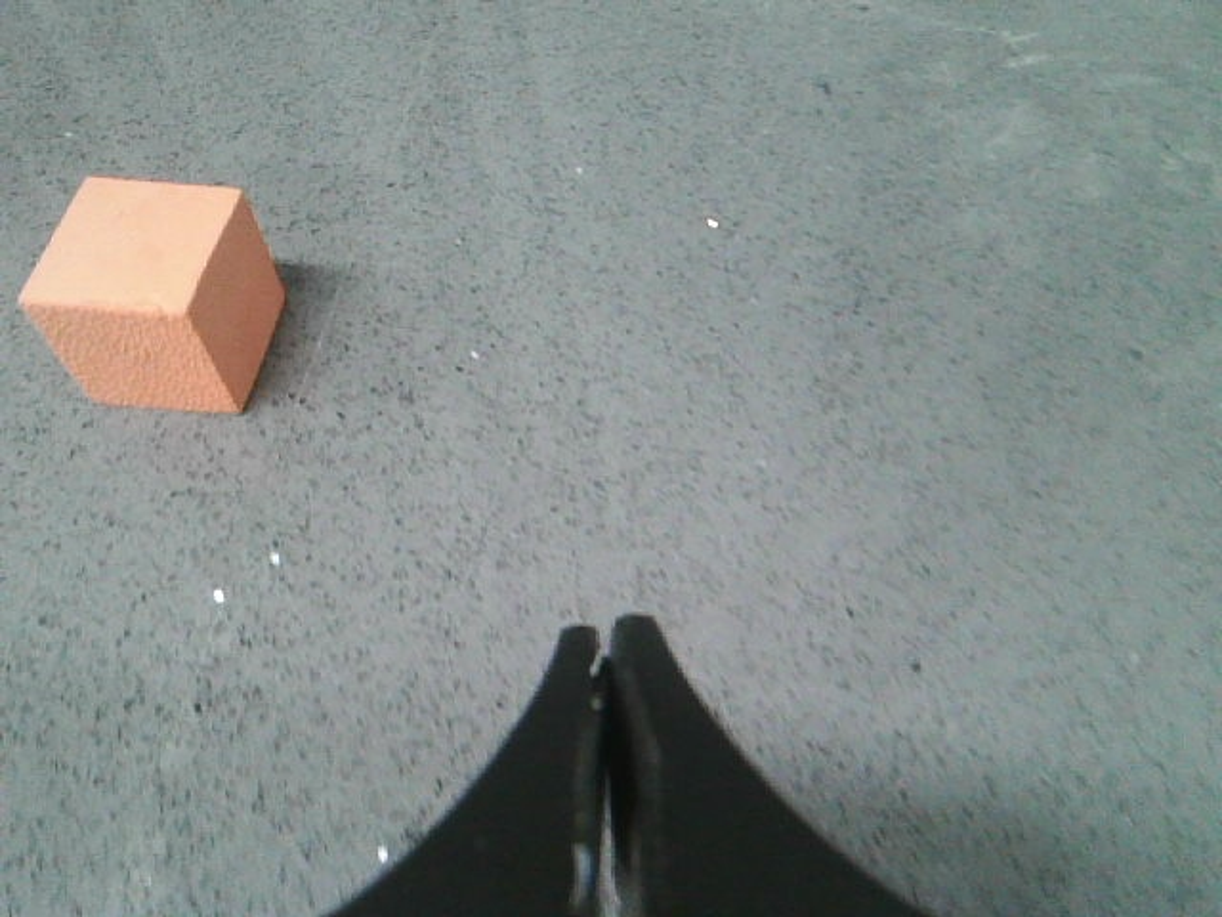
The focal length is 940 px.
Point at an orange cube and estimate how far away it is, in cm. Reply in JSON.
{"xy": [155, 291], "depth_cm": 31.9}
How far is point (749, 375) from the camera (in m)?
0.381
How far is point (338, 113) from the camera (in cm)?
46.4
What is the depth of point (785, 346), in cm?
39.0
